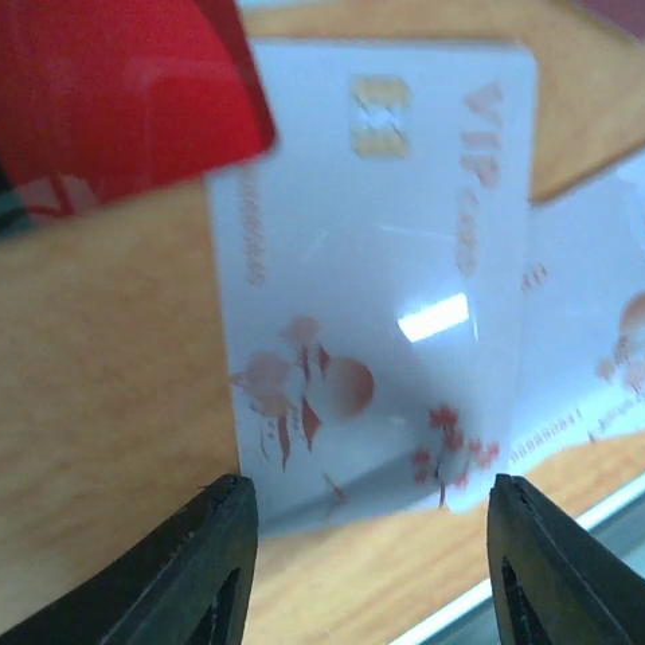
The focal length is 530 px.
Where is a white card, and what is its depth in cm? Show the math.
Location: (370, 241)
Edge pixels: (368, 514), (373, 43)
Size in the image = √((373 - 368)² + (514 - 43)²) = 471 px
Actual size ≈ 8.6 cm
Depth = focal length × actual size / size in the image = 530 × 8.6 / 471 = 9.7 cm
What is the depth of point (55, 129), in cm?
6.9
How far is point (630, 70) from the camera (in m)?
0.098
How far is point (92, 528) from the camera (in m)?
0.088
